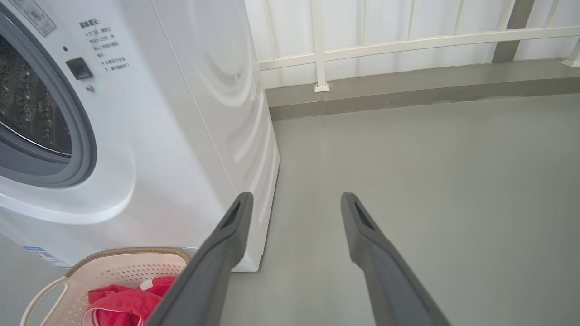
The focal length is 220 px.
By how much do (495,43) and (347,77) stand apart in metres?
0.649

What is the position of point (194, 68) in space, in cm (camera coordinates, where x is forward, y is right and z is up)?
(27.7, -11.7, 11.7)

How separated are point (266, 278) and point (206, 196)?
0.826ft

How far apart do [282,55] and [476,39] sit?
0.780m

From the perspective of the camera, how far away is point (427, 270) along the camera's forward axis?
0.406 m

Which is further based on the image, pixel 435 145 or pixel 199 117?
pixel 435 145

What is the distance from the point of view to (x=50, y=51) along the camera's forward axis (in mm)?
218

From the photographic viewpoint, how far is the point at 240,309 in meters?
0.417

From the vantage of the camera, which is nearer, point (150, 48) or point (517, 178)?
point (150, 48)

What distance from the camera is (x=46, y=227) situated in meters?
0.413

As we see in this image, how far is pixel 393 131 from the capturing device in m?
0.779

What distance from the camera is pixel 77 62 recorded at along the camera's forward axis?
223 millimetres

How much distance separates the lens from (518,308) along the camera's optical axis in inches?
12.91

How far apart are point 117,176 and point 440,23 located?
117.4cm

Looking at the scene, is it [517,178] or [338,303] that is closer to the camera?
[338,303]

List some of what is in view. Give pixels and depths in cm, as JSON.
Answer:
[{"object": "basket", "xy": [113, 272], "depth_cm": 44.5}, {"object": "low grey kerb", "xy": [417, 93], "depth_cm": 87.1}]

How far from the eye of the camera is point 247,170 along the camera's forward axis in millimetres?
433

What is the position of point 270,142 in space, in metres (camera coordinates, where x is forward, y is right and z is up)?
(0.629, -0.050, 0.053)
